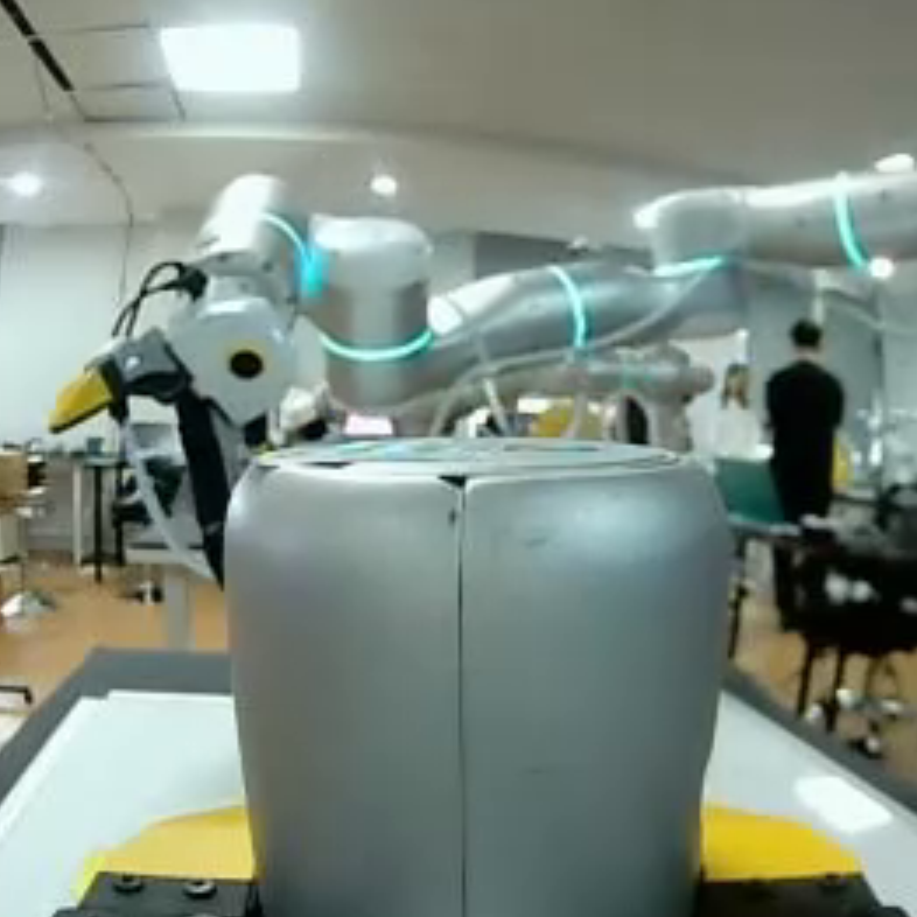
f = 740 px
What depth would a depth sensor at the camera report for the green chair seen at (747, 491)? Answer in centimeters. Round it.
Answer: 255
